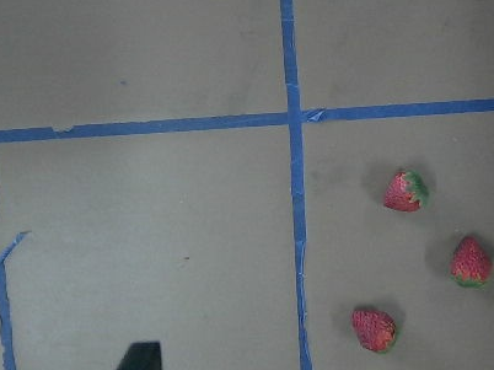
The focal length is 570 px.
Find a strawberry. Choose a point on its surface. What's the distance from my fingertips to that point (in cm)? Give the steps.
Where the fingertips would meet: pixel (332, 351), depth ~ 16.0 cm
Strawberry: pixel (406, 193), depth ~ 43.4 cm
Forward = object depth - fingertip depth = 43.4 - 16.0 = 27.4 cm
Right of the fingertips ~ 7.7 cm
Down from the fingertips ~ -2.1 cm
Distance = sqrt(forward**2 + right**2 + down**2) = sqrt(27.4**2 + 7.7**2 + (-2.1)**2) = 28.5 cm
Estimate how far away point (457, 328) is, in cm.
48.0
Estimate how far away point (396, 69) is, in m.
0.448
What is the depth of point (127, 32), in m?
0.438
